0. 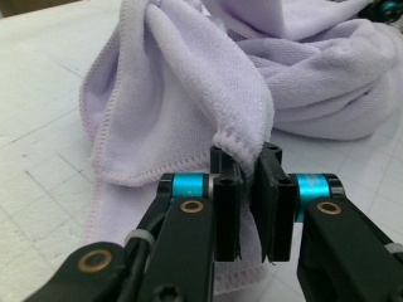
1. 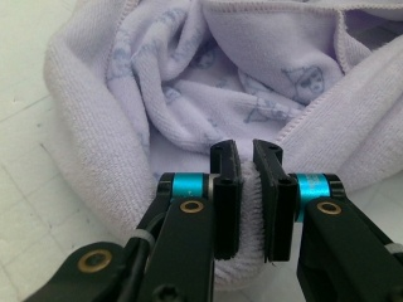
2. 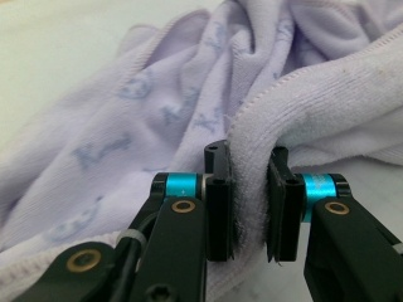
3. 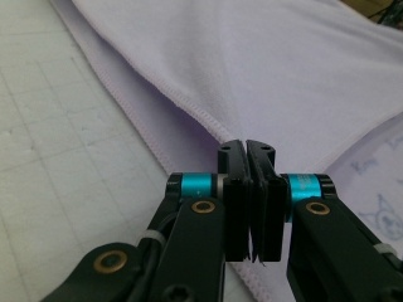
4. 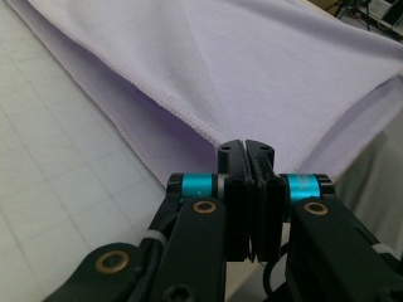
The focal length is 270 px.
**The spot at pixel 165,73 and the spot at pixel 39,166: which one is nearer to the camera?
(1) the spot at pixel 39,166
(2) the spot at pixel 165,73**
(1)

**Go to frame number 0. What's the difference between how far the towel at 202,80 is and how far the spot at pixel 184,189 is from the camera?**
0.020 metres

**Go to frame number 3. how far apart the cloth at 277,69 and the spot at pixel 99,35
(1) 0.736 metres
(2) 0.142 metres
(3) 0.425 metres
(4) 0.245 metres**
(2)

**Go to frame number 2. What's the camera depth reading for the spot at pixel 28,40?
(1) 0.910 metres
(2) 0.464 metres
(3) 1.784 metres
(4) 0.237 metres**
(4)

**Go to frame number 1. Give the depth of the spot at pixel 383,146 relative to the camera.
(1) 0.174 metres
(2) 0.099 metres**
(2)

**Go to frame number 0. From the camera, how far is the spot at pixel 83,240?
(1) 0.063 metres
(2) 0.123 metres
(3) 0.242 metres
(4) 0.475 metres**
(2)

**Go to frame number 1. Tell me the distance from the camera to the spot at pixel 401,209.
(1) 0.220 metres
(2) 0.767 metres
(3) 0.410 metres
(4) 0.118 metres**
(4)

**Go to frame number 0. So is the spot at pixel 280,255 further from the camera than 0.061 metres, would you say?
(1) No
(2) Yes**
(2)

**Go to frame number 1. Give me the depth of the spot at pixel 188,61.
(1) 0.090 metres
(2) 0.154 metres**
(2)

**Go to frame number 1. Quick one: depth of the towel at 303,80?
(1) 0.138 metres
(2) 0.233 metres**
(1)

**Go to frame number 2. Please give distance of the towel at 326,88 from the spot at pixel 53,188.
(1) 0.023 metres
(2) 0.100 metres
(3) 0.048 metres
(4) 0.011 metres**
(2)

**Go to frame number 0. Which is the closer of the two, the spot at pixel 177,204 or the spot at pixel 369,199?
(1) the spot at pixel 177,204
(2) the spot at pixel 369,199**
(1)

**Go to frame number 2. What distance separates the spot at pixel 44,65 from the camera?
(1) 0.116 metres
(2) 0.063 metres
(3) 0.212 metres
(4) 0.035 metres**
(3)

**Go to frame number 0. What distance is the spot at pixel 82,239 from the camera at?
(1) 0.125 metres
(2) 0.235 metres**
(1)

